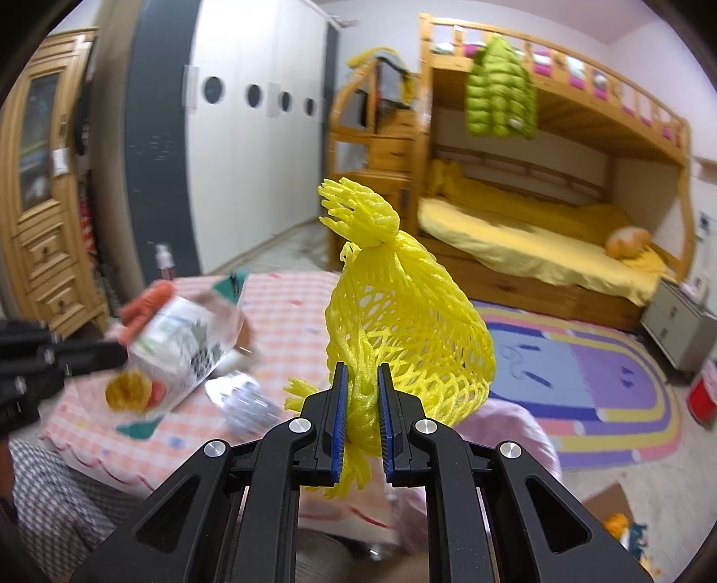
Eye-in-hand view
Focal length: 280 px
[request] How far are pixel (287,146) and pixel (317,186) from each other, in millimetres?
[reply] 635 millimetres
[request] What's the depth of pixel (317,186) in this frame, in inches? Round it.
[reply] 95 inches
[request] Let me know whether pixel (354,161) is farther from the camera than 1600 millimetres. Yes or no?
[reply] yes
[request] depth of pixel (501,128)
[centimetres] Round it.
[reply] 94 centimetres
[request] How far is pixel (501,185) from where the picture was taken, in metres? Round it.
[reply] 2.20 metres
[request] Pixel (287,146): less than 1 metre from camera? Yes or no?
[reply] no
